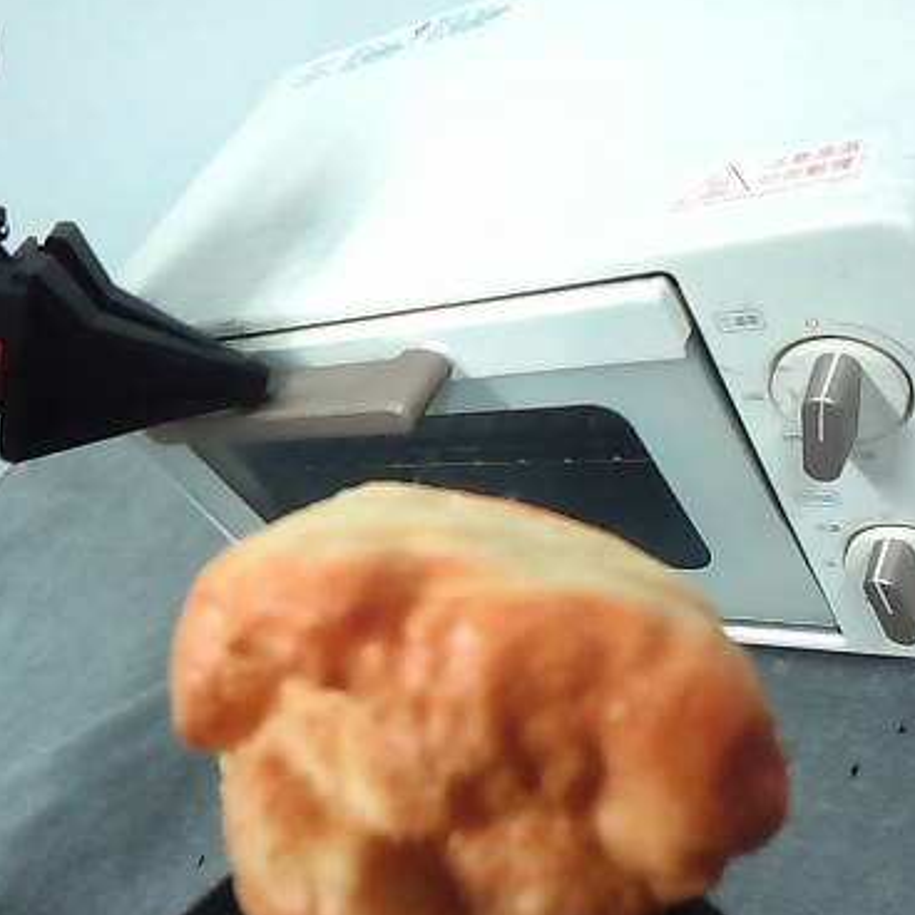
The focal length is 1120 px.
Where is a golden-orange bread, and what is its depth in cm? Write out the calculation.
Location: (461, 774)
Opposite edges: (188, 605), (662, 906)
Apparent size = √((662 − 188)² + (906 − 605)²) = 561 px
Real size ≈ 4.3 cm
Distance = focal length × real size ÷ apparent size = 1120 × 4.3 ÷ 561 = 8.6 cm
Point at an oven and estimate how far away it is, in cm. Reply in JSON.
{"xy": [675, 307], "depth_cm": 30.2}
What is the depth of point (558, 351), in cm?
33.6
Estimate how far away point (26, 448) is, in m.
0.39
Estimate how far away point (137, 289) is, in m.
0.47
